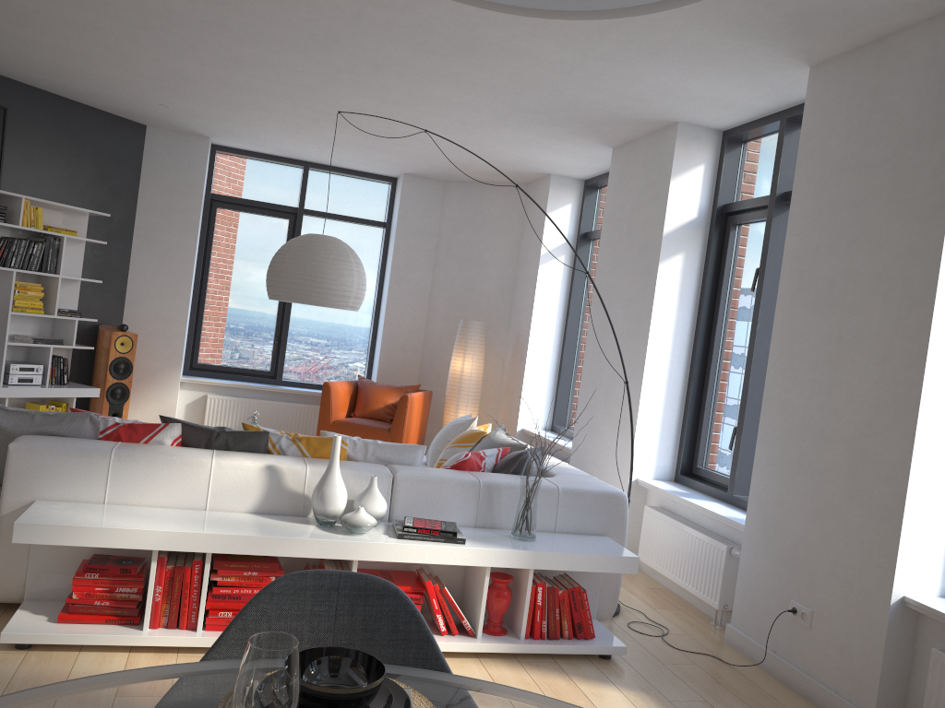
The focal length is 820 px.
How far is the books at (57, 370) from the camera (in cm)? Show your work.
Endpoints: (58, 356), (56, 384)
Actual size ≈ 24.9 cm
Apparent size = √((58 - 56)² + (384 - 356)²) = 28 px
Distance = focal length · actual size / apparent size = 820 · 24.9 / 28 = 729.2 cm
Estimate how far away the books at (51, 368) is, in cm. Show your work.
Endpoints: (52, 355), (50, 385)
Actual size ≈ 26.1 cm
Apparent size = √((52 - 50)² + (385 - 355)²) = 30 px
Distance = focal length · actual size / apparent size = 820 · 26.1 / 30 = 713.4 cm
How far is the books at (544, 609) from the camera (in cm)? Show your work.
Endpoints: (539, 574), (538, 639)
Actual size ≈ 30.3 cm
Apparent size = √((539 - 538)² + (639 - 574)²) = 65 px
Distance = focal length · actual size / apparent size = 820 · 30.3 / 65 = 382.2 cm
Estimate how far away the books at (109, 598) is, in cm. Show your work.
Endpoints: (67, 596), (142, 601)
Actual size ≈ 30.6 cm
Apparent size = √((142 - 67)² + (601 - 596)²) = 75 px
Distance = focal length · actual size / apparent size = 820 · 30.6 / 75 = 334.6 cm
